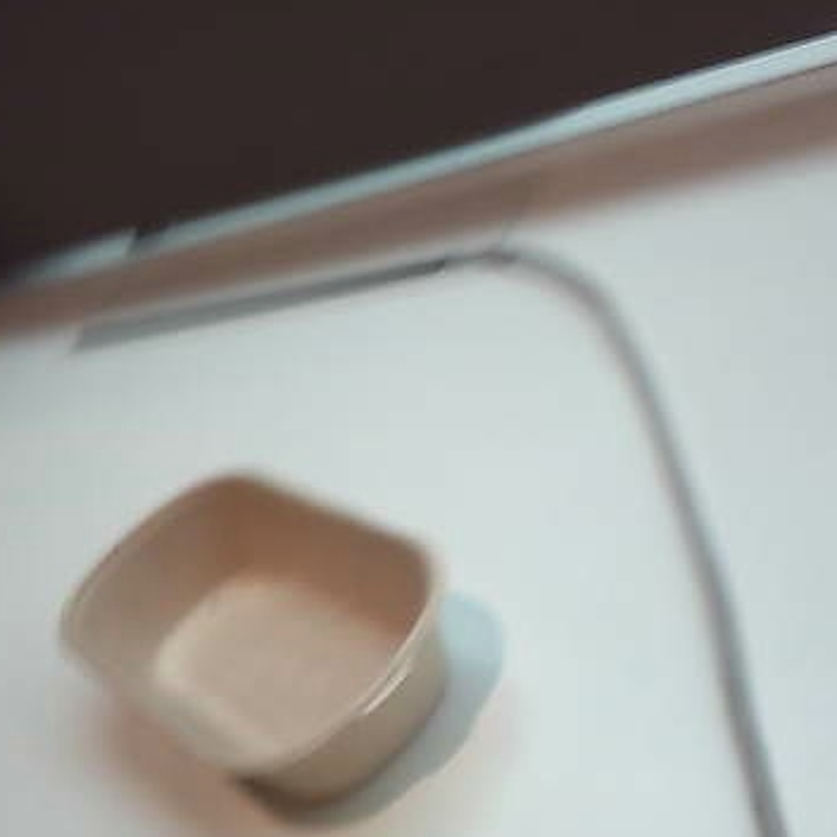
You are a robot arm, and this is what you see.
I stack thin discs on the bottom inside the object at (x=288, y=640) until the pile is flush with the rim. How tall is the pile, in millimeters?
45 mm
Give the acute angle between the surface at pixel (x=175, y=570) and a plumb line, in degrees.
18°
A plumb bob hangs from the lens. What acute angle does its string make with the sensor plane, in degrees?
32°
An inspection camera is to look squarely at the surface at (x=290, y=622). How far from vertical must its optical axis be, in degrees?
2°
